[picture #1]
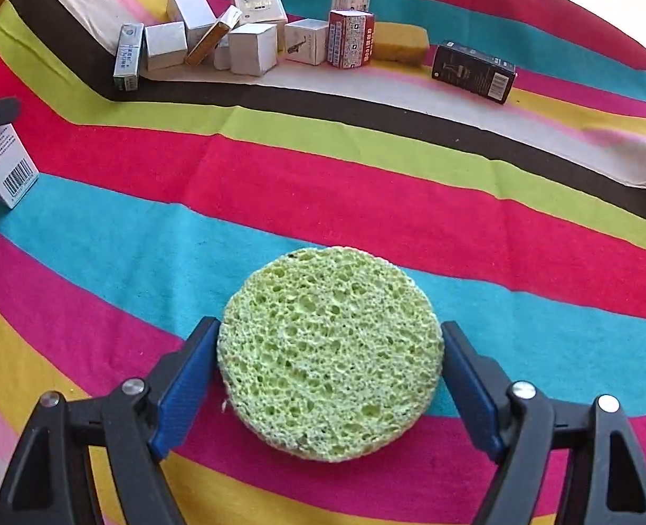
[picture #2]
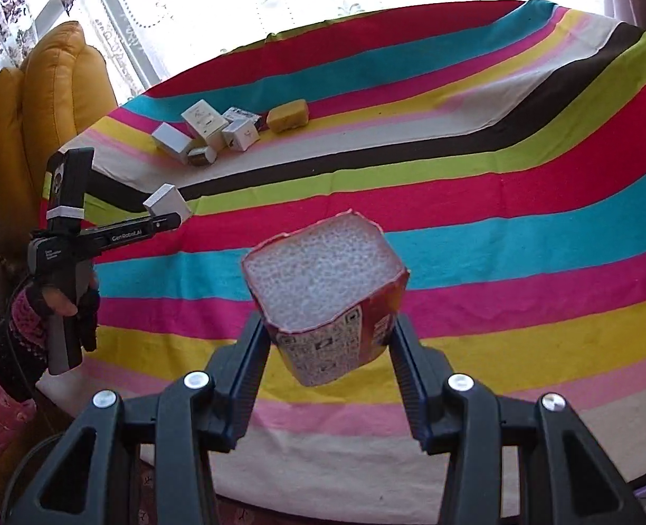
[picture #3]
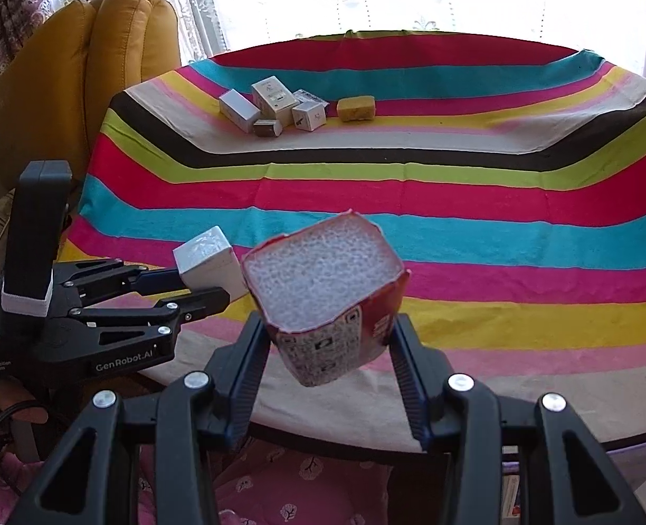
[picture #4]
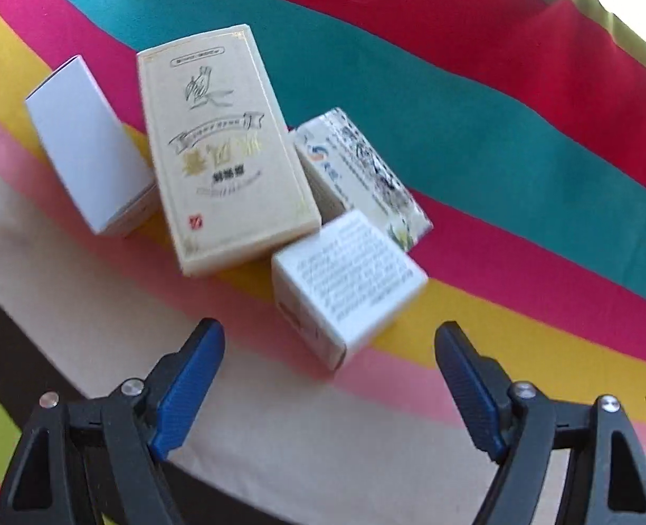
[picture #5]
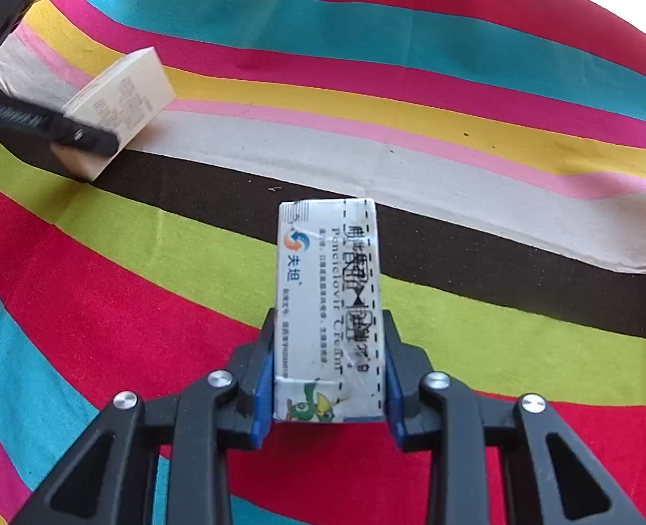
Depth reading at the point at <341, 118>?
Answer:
22.8 cm
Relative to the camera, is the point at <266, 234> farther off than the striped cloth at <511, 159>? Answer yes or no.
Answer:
No
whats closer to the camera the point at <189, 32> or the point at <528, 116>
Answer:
The point at <528, 116>
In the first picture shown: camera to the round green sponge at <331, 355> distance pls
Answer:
9.9 cm
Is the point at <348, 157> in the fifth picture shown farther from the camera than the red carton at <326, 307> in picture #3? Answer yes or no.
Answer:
Yes
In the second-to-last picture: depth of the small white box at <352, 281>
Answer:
10.2 cm
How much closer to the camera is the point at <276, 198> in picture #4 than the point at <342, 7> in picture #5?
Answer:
12.3 cm
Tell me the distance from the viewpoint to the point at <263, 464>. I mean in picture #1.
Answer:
9.7 cm
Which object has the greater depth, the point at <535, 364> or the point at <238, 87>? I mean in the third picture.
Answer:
The point at <238, 87>
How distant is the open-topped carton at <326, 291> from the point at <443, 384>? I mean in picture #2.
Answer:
4.1 cm
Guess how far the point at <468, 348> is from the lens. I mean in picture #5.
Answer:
13.3 cm
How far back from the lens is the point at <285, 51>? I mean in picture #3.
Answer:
55.1 cm
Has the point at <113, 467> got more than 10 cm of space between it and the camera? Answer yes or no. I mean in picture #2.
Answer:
No
